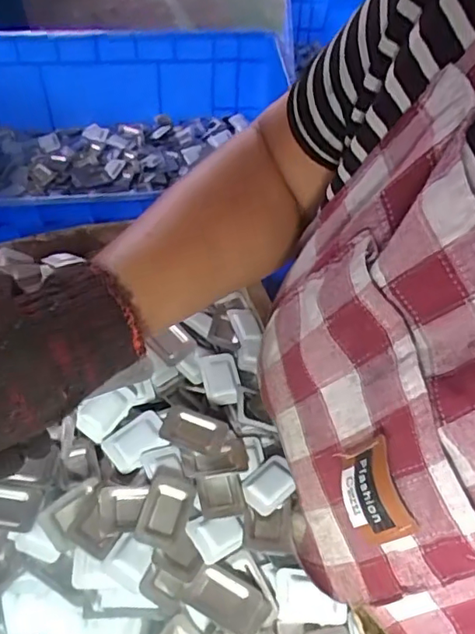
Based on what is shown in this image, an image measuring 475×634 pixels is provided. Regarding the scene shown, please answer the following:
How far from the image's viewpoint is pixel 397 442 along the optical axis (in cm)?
23.0

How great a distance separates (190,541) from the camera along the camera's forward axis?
11.67 inches

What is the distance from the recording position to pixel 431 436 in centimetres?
21.5

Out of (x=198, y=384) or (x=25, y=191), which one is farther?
(x=25, y=191)

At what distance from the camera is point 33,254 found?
447 millimetres

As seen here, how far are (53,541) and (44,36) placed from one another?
72.6 centimetres

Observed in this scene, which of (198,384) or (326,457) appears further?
(198,384)

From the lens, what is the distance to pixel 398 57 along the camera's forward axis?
0.26 m

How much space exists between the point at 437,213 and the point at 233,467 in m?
0.19

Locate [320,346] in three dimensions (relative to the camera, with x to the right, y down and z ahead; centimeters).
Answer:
(4.0, 1.5, 27.1)

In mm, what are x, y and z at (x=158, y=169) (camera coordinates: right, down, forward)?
(-110, -198, 784)

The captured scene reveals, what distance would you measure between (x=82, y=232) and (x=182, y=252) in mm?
172

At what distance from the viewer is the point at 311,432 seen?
11.12 inches

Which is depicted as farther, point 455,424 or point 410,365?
point 410,365

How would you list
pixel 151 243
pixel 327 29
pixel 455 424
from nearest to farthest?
pixel 455 424 < pixel 151 243 < pixel 327 29

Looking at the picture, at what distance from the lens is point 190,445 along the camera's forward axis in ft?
1.12

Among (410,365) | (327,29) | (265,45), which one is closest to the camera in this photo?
(410,365)

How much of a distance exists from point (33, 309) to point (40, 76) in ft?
2.19

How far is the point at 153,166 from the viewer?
2.588ft

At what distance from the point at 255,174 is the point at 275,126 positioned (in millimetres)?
37

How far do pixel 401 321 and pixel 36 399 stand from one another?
0.17 m

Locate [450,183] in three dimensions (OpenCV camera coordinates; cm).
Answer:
(8.1, -5.0, 22.0)

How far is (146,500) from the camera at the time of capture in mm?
305
